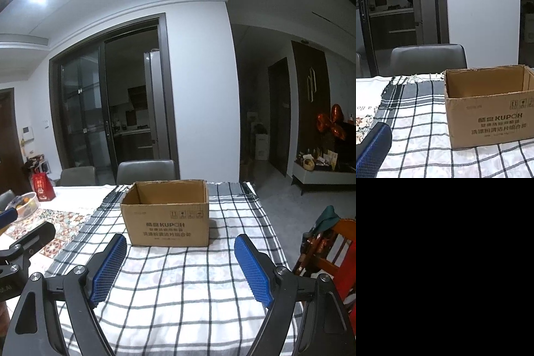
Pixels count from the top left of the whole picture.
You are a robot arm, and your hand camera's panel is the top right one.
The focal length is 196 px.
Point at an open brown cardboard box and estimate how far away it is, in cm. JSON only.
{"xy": [495, 106], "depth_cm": 41.6}
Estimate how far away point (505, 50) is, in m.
1.69
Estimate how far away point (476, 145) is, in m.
0.46
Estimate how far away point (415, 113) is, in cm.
59.9
